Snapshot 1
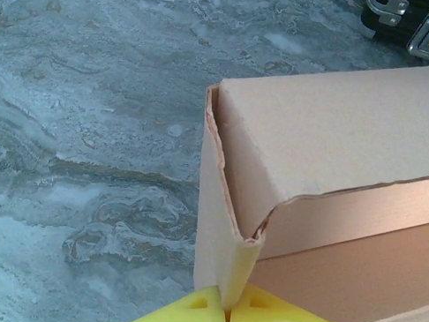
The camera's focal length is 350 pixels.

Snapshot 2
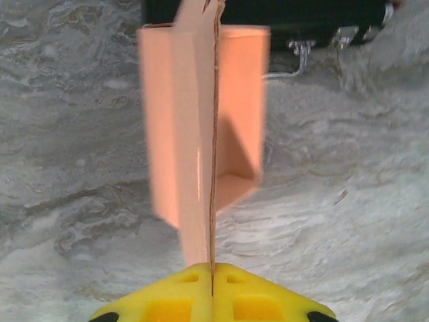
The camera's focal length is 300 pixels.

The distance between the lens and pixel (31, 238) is 35.4 cm.
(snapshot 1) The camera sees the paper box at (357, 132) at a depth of 7.4 cm.
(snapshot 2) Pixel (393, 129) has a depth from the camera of 38.9 cm.
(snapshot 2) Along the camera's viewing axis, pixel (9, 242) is 35.3 cm out.
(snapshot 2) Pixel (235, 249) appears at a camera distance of 35.2 cm.
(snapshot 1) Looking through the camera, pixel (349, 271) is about 16.1 cm away.
